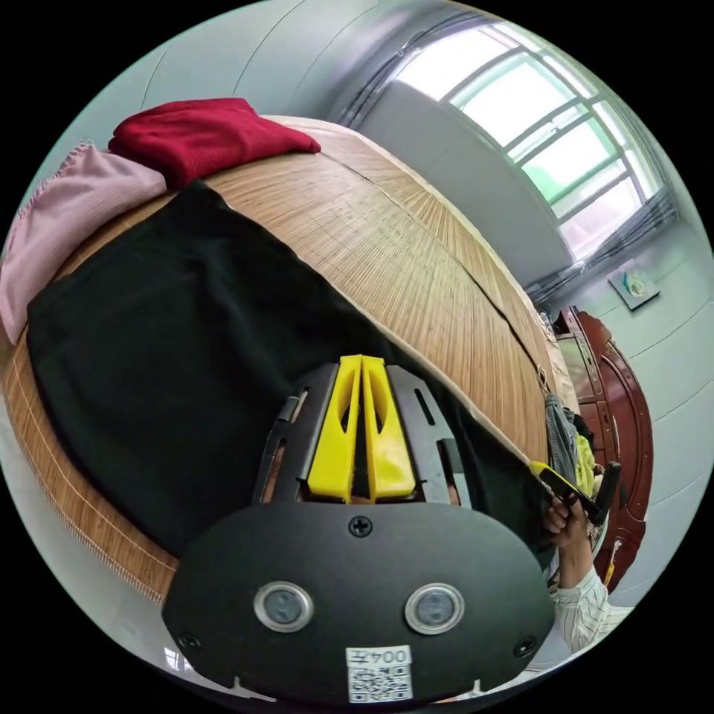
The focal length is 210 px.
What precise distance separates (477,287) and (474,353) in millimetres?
407

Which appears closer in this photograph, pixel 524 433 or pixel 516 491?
pixel 516 491

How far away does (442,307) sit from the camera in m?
0.492

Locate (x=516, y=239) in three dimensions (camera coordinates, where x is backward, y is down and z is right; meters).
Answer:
(-2.081, -1.683, 2.136)

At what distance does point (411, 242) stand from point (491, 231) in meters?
2.663

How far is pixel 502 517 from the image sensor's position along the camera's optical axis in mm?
325

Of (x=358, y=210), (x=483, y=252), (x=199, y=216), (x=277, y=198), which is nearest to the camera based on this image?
(x=199, y=216)

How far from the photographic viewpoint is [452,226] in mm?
1000

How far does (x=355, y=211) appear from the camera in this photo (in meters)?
0.494

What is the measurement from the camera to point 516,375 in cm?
65.2

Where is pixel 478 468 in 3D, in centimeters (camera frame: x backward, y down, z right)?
(-32.9, 19.7, 22.4)

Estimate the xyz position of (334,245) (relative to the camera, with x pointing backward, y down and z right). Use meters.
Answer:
(-0.383, -0.239, -0.051)

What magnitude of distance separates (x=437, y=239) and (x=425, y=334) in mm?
564

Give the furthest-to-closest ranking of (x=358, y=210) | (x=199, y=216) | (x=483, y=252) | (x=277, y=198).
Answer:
(x=483, y=252), (x=358, y=210), (x=277, y=198), (x=199, y=216)

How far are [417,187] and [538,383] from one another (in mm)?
1375

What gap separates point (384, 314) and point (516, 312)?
115.2 centimetres

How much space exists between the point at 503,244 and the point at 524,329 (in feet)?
7.032

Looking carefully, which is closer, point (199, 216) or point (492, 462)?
point (199, 216)

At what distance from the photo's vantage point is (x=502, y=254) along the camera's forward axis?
7.633ft

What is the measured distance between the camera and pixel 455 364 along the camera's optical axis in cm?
42.9

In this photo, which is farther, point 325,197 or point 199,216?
point 325,197

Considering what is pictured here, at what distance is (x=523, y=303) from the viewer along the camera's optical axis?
1416 mm

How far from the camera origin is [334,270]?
0.354 meters
